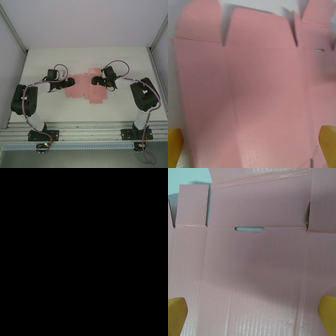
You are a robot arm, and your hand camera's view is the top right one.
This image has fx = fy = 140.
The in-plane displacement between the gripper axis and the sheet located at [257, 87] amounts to 0.9cm right and 0.5cm up.
